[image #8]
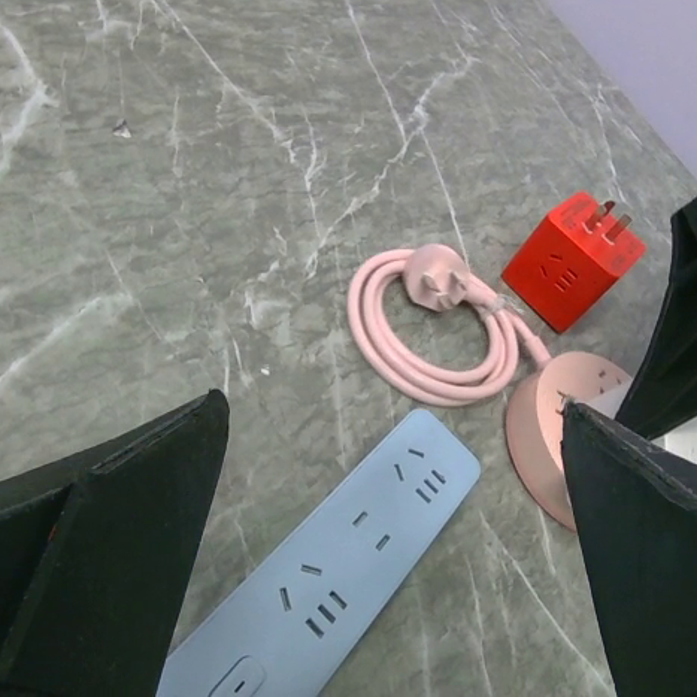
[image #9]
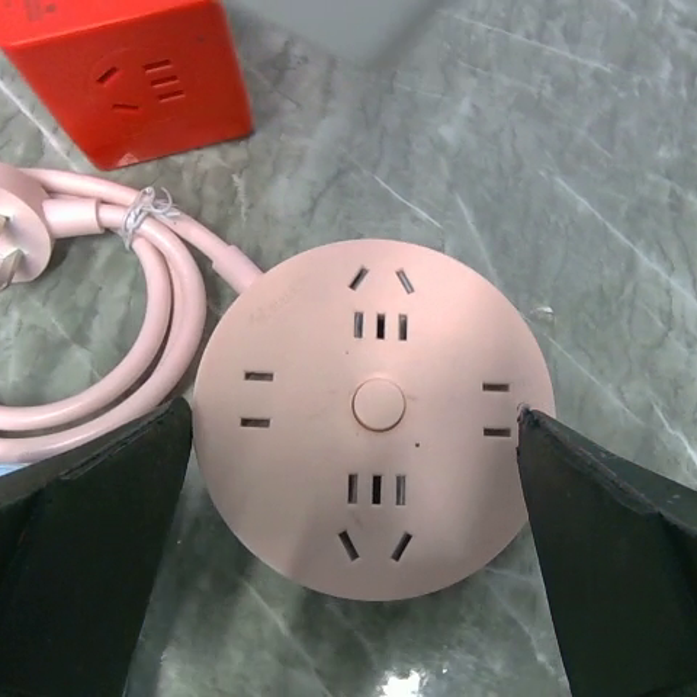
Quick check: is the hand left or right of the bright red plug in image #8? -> Left
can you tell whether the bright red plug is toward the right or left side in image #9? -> Left
